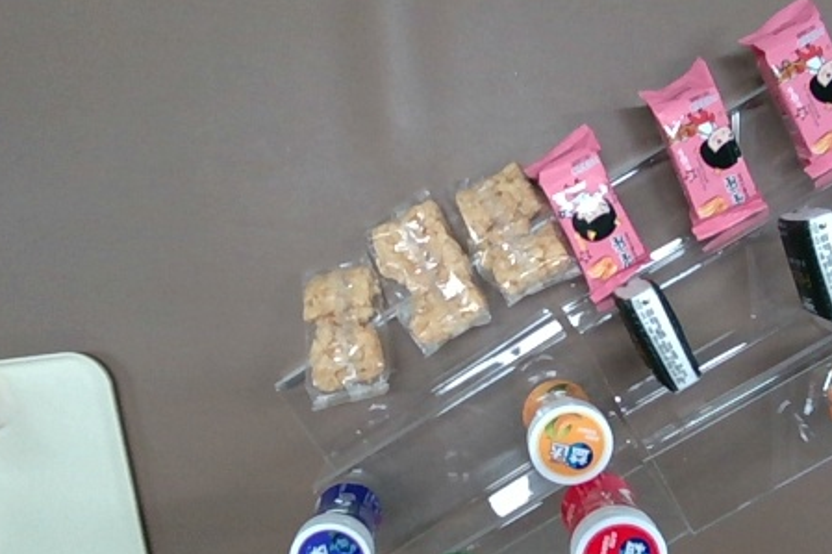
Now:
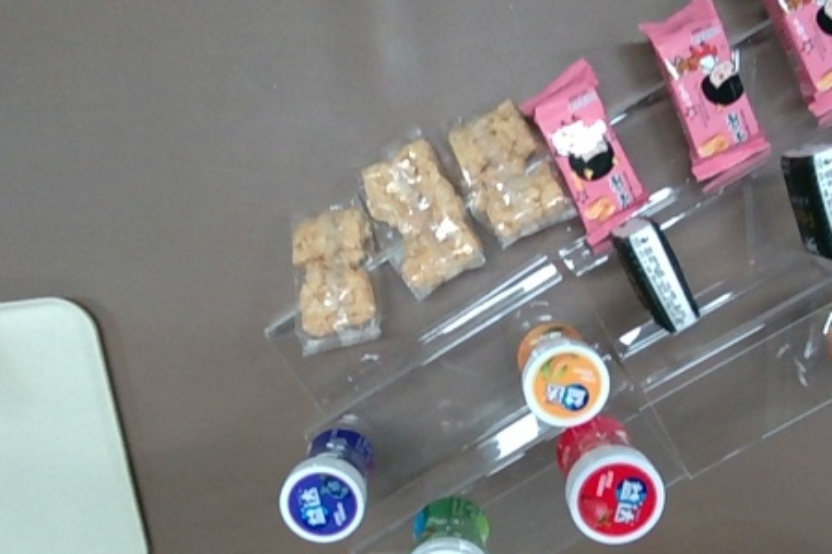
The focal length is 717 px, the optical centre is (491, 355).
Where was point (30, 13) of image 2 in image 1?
[56, 82]
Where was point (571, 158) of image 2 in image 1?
[574, 219]
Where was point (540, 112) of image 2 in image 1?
[543, 175]
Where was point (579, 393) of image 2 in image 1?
[583, 452]
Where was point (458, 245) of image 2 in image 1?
[465, 303]
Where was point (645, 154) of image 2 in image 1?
[646, 213]
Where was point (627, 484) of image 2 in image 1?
[630, 545]
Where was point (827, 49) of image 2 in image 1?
[821, 115]
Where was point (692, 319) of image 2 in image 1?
[693, 378]
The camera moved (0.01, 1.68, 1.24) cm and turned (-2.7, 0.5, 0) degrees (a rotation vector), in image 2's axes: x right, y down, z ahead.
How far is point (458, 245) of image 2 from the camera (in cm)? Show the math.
Same point in image 1: (465, 303)
Lens distortion: small
Corrected for the turn = (465, 303) rotated by (2.7, -0.5, 0) degrees = (459, 269)
Shift in y = 269 − 245 = 24 px
Pixels from centre = 269 − 355 = -86 px
Depth = (focal length × move down − pixels from centre × move ahead) / shift = (717 × 1.68 − (-86) × 1.24) / 24 = (1204.56 − (-106.64)) / 24 = 1311.2 / 24 = 54.6 cm
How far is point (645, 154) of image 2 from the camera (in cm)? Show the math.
Same point in image 1: (646, 213)
Lens distortion: small
Corrected for the turn = (646, 213) rotated by (2.7, -0.5, 0) degrees = (641, 178)
Shift in y = 178 − 154 = 24 px
Pixels from centre = 178 − 355 = -177 px
Depth = (focal length × move down − pixels from centre × move ahead) / shift = (717 × 1.68 − (-177) × 1.24) / 24 = (1204.56 − (-219.48)) / 24 = 1424.04 / 24 = 59.3 cm
